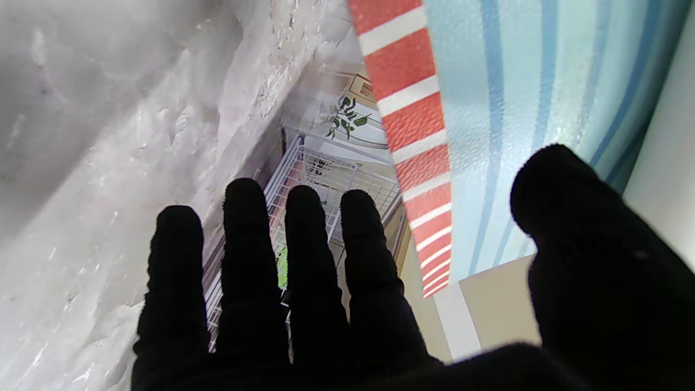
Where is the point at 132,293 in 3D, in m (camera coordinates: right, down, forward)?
(-0.137, 0.064, 0.199)

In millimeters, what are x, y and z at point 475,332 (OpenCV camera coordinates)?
(237, 226, 500)

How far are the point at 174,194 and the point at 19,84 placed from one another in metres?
0.112

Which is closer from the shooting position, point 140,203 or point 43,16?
point 43,16

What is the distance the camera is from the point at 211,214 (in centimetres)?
26.6

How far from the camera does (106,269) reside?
0.168 m

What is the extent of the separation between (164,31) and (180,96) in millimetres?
37

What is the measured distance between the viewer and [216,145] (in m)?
0.234

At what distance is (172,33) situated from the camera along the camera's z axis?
0.151 metres

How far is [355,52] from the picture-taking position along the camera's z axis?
629 millimetres

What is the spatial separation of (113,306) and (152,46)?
0.157 m

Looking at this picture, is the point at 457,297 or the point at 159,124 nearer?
the point at 159,124

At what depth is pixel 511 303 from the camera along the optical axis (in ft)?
1.704

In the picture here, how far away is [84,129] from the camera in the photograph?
12.6 cm

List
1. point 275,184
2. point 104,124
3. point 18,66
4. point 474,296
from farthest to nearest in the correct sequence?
point 474,296
point 275,184
point 104,124
point 18,66

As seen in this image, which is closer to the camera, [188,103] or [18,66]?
[18,66]

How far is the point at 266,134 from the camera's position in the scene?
32.1 cm

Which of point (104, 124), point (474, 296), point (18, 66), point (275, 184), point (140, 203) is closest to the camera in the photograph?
point (18, 66)

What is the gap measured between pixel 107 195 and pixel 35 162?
4.1cm

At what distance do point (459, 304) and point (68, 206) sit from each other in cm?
54.7

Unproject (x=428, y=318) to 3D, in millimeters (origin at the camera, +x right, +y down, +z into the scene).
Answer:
(160, 208, 513)

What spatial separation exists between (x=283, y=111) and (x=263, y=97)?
0.216 feet

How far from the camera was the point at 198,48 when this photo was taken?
0.173 meters
